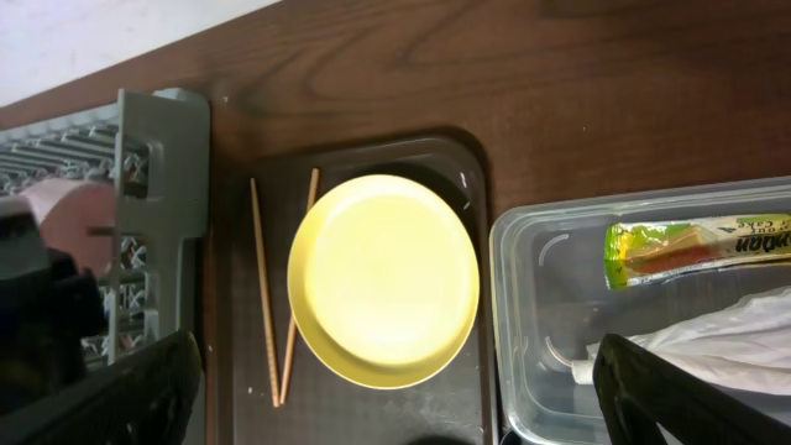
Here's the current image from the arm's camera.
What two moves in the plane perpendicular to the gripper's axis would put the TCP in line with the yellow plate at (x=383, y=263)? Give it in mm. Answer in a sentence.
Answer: Shift 9 mm to the left and 119 mm down.
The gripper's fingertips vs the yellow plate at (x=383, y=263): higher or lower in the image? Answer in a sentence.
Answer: In the image, the gripper's fingertips appear lower than the yellow plate at (x=383, y=263).
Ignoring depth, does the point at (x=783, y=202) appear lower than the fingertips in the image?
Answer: No.
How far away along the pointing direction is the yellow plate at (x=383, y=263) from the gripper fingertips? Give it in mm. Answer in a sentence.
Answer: It's 249 mm.
